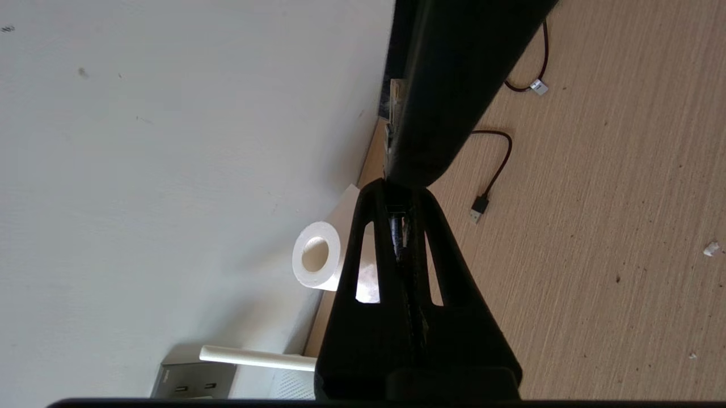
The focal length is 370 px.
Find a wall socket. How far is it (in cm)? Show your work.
Location: (193, 380)
Edge pixels: (156, 380), (232, 380)
Size in the image = 232 - 156 = 76 px
True size ≈ 8.8 cm
Distance = focal length * true size / size in the image = 370 * 8.8 / 76 = 42.8 cm
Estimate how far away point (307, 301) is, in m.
0.52
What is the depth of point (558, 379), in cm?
33.0
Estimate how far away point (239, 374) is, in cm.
46.0
